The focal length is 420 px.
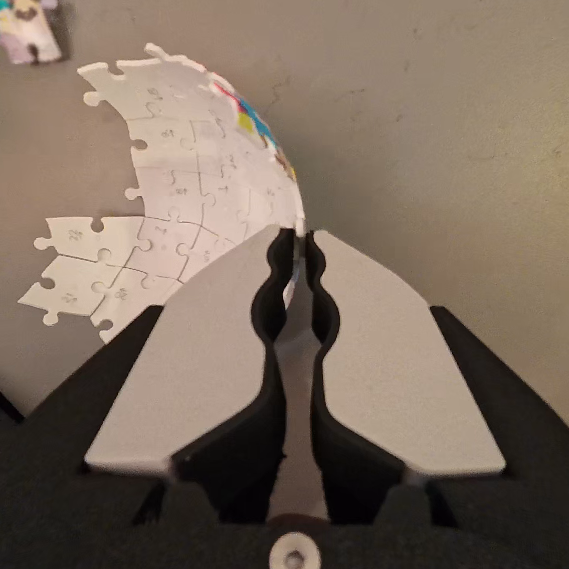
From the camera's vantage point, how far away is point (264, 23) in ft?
0.570

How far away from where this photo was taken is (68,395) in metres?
0.075

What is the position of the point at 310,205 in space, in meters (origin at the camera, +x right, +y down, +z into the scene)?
(0.012, -0.036, 0.188)

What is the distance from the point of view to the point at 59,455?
0.218 ft

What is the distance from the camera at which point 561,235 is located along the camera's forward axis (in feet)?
0.552

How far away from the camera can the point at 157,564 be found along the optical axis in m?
0.050

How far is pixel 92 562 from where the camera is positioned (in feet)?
0.167

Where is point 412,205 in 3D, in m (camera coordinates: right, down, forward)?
(0.056, -0.035, 0.178)

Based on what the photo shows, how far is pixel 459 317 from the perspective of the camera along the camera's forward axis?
0.607 ft

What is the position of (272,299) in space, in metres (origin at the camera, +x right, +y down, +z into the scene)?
(-0.002, 0.003, 0.099)

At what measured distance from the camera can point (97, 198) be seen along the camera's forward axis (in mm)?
208

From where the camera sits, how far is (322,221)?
18.8cm

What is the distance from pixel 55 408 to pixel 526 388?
0.082m
